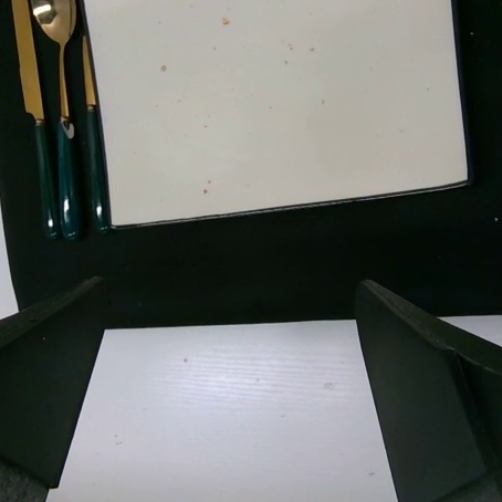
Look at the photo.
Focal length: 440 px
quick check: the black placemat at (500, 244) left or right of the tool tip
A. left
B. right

B

